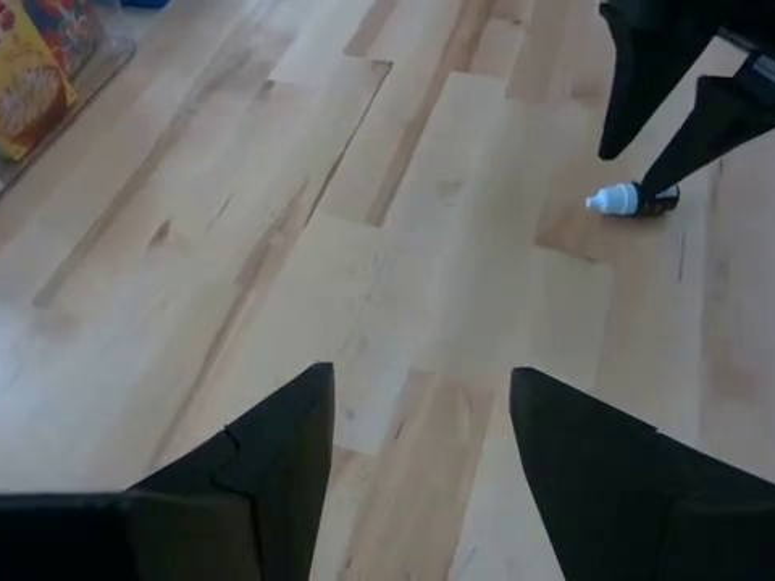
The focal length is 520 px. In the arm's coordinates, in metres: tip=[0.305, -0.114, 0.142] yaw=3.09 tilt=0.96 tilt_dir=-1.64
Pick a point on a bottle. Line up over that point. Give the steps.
Bottle: at (632, 197)
Going straight down, the gripper lands at: (393, 524)
Gap right in the image ~ 0.135 m
Gap up in the image ~ 0.163 m
Image right, in the arm's axes = (cos(yaw), sin(yaw)) = (cos(3.09), sin(3.09)) = (-0.999, 0.052)
Image up, in the arm's axes = (-sin(yaw), cos(yaw)) = (-0.052, -0.999)
Move = gap right * image right + gap up * image up = 0.135 * (-0.999, 0.052) + 0.163 * (-0.052, -0.999) = (-0.143, -0.156) m
Goal = tip + move = (0.305, -0.114) + (-0.143, -0.156) = (0.162, -0.270) m
Length of the move = sqrt((-0.143)**2 + (-0.156)**2) = 0.212 m
Lined up already (within 0.02 m)? 0.212 >= 0.02, so no
